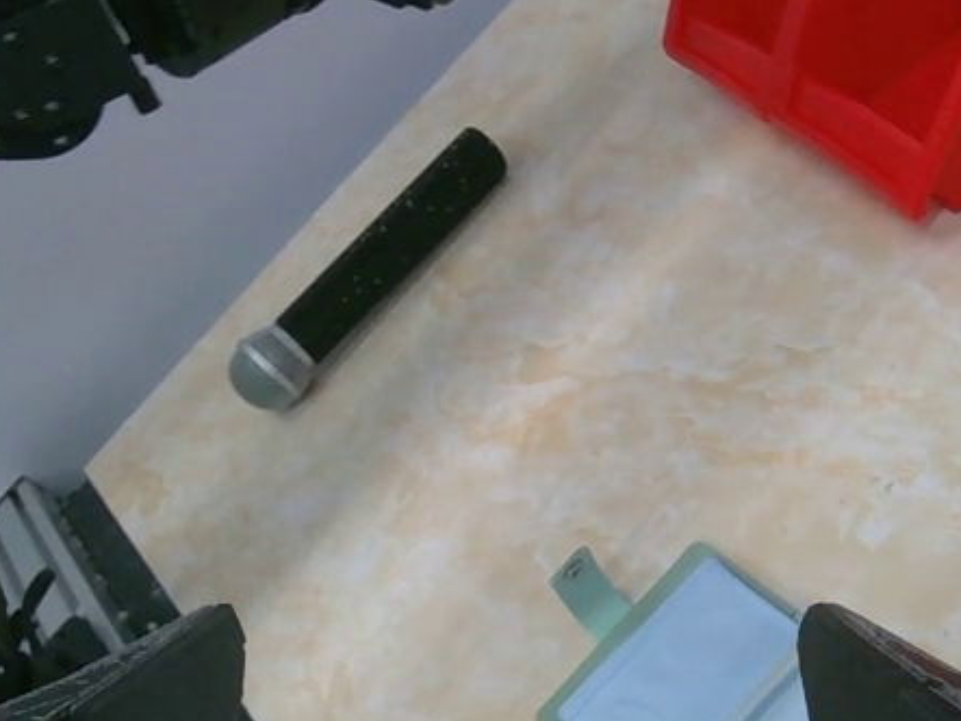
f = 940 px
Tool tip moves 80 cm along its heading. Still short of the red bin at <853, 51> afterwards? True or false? false
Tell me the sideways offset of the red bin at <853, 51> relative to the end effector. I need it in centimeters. right by 16.1 cm
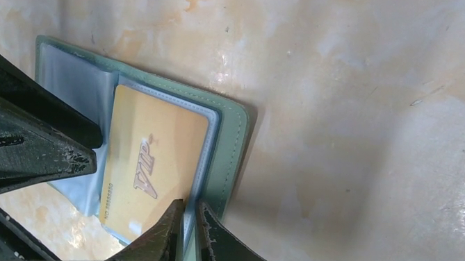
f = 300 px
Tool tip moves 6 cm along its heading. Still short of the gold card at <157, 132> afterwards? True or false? false
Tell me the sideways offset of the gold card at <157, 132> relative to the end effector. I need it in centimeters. left by 1.6 cm
